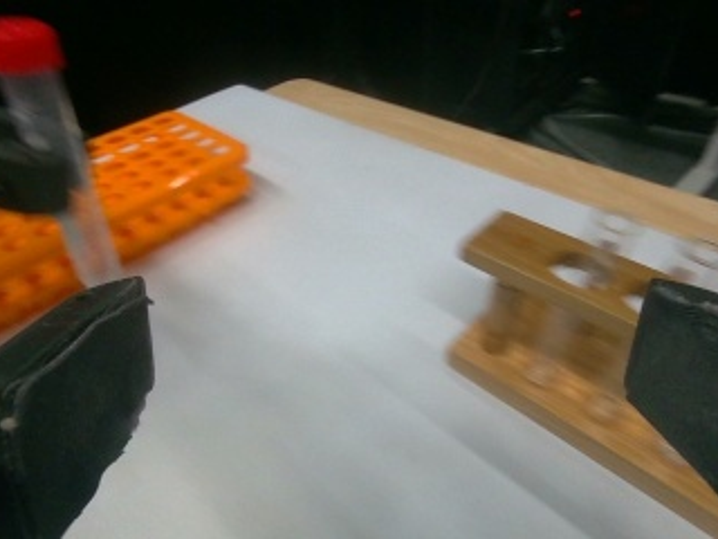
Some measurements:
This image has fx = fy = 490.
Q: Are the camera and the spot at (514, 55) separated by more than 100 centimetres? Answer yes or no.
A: yes
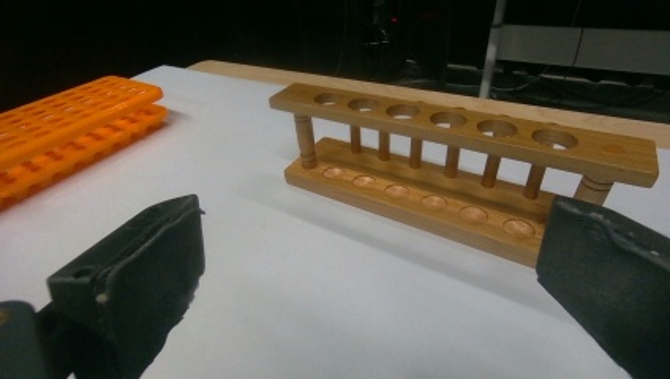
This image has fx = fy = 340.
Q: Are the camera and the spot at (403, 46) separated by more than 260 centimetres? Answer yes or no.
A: no
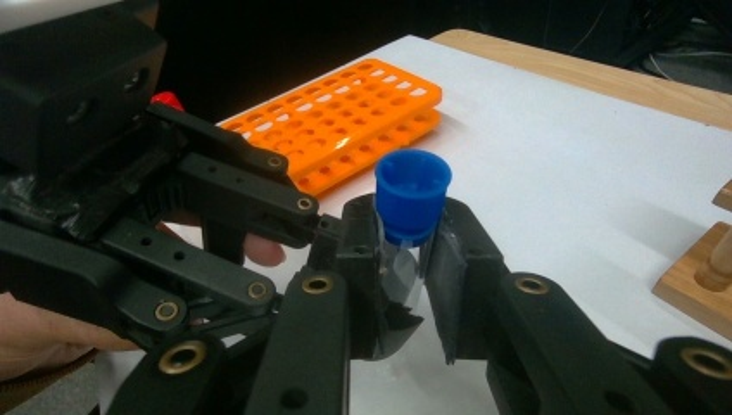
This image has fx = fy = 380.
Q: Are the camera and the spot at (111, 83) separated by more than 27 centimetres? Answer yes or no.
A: no
